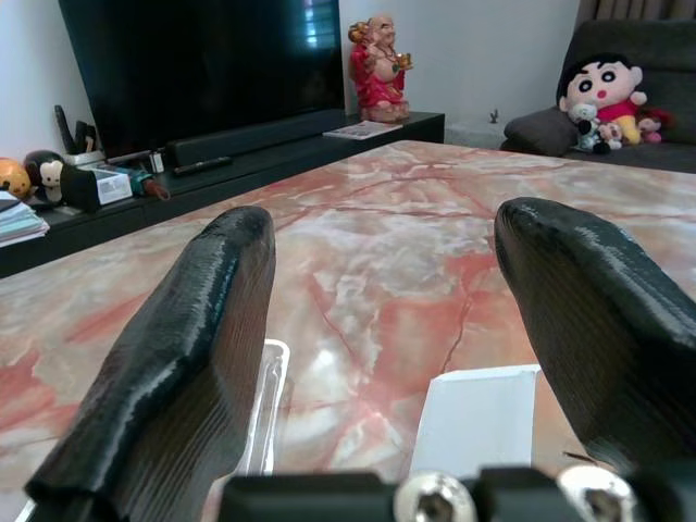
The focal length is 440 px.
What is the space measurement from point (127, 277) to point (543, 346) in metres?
0.434

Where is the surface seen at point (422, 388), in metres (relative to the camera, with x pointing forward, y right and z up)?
(0.275, 0.049, -0.081)

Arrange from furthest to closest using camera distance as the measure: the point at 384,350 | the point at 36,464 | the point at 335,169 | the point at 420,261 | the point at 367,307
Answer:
1. the point at 335,169
2. the point at 420,261
3. the point at 367,307
4. the point at 384,350
5. the point at 36,464

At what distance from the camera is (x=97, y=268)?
463mm

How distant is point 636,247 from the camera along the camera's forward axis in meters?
0.067

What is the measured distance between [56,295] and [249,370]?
1.386 ft

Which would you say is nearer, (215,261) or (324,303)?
(215,261)

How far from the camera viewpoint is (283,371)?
293 millimetres

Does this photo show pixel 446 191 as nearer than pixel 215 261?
No

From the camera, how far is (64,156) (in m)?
1.328

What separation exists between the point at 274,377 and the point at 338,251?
0.190 meters

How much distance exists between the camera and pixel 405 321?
1.109 feet

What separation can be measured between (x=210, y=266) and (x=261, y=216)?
2.7 centimetres

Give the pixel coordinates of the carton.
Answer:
(479, 418)

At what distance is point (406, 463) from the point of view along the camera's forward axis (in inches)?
8.97

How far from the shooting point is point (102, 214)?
1078 millimetres

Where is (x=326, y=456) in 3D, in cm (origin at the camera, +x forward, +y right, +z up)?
(23.5, -0.9, -10.5)

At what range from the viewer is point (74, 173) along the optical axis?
3.536 feet
